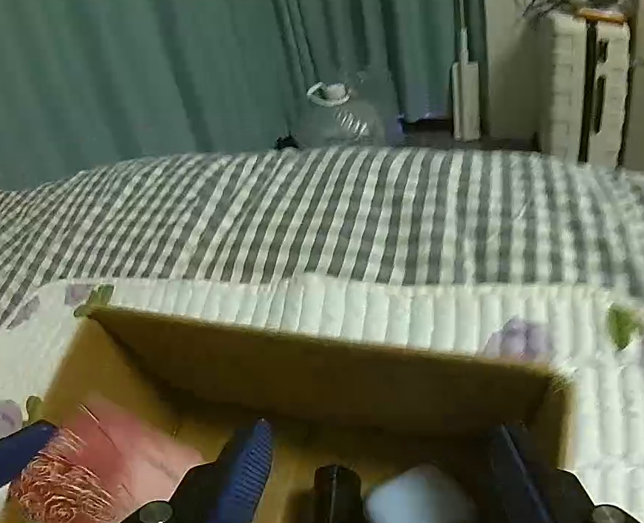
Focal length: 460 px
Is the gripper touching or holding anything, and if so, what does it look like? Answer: a pinkish packet with shiny coppery strands, at the left
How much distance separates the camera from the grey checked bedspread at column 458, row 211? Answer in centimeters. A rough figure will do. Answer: 35 cm.
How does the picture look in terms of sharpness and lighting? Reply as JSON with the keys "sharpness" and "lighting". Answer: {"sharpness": "slightly soft", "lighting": "indoor, fairly even"}
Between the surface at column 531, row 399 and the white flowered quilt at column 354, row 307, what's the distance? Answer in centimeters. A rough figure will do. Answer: 17 cm.
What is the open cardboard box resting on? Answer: a white quilted cover with flowers
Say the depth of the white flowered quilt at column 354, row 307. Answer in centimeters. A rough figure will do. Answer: 30 cm.
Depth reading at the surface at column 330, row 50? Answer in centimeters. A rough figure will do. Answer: 199 cm.
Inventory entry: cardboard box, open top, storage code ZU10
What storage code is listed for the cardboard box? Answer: ZU10
